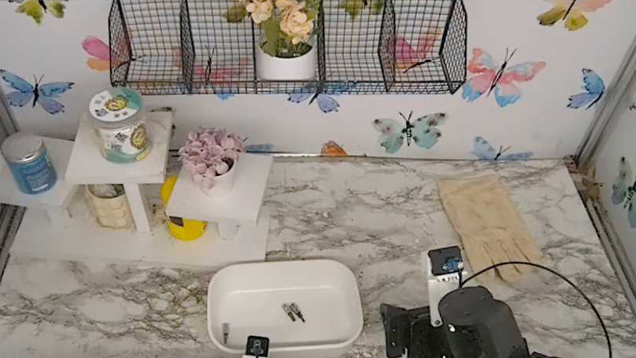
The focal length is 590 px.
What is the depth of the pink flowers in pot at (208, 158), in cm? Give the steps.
Endpoints: (180, 149), (235, 167)
True span ~ 8.8 cm
Span in pixels = sqrt((235 - 180)**2 + (167 - 149)**2) = 58 px
Distance from the camera = focal length * true span / span in pixels = 590 * 8.8 / 58 = 89.5 cm
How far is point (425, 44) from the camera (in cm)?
102.3
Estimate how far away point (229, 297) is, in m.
1.023
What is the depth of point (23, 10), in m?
1.008
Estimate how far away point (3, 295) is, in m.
1.030
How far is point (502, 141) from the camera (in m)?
1.229
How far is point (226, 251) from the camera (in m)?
1.083
